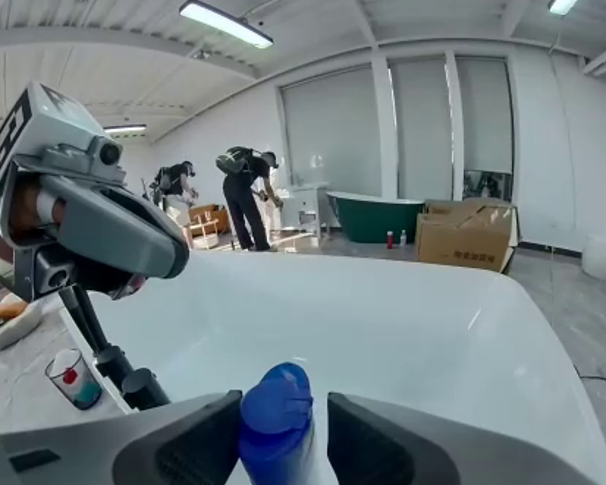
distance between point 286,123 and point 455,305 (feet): 13
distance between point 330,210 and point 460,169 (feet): 7
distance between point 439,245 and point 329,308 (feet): 5
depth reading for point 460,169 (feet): 9
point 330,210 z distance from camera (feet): 12
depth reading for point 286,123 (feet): 13
